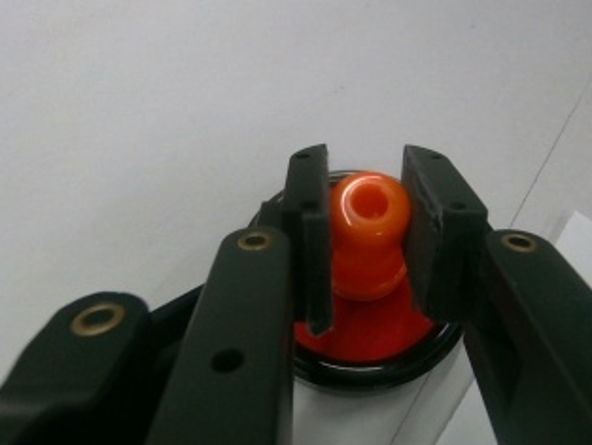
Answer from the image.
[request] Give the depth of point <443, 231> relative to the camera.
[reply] That's 76 mm.
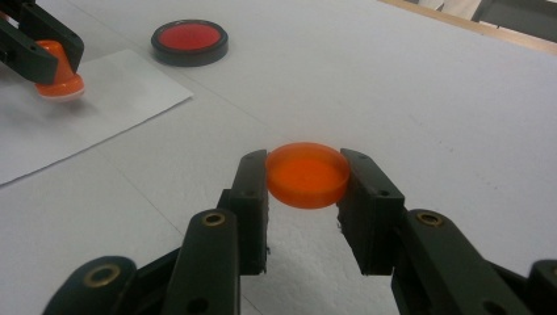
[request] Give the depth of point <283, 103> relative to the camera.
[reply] That's 222 mm.
